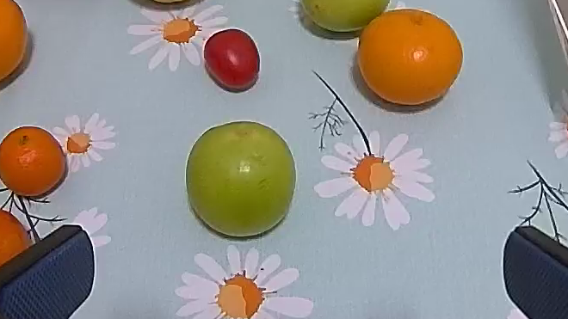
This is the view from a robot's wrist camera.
Question: width check, the smooth orange fruit at <411, 50> vs 13 centimeters: is it wider
Answer: No.

